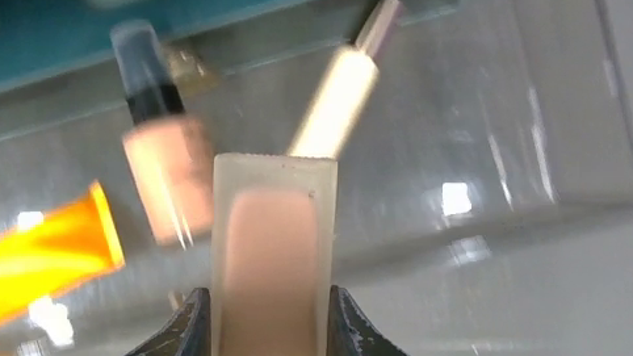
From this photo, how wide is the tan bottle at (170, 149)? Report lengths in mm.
33mm
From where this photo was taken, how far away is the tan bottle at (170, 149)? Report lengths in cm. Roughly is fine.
21cm
